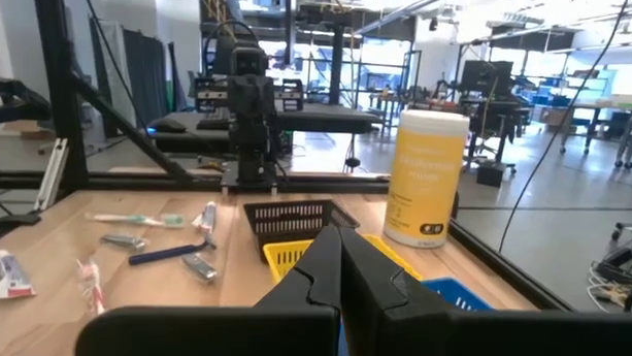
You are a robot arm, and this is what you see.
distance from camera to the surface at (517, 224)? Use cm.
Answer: Somewhere near 297.1 centimetres.
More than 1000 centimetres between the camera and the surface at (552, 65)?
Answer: no
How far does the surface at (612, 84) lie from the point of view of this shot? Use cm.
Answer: About 463.3 centimetres.
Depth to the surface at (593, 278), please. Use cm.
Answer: I'd say 216.9 centimetres.
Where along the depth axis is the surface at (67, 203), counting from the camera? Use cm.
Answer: I'd say 61.5 centimetres.
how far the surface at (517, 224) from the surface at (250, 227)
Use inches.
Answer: It's about 121.1 inches.
